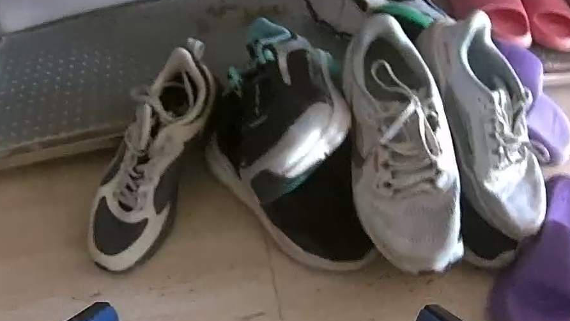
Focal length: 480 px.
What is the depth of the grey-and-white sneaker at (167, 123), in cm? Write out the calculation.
Actual size ≈ 25.8 cm
Opposite edges: (109, 271), (200, 42)
Apparent size = √((200 - 109)² + (271 - 42)²) = 246 px
Distance from the camera = focal length · actual size / apparent size = 480 · 25.8 / 246 = 50.3 cm
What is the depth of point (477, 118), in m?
0.415
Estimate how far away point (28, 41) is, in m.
0.693
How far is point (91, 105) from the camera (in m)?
0.596
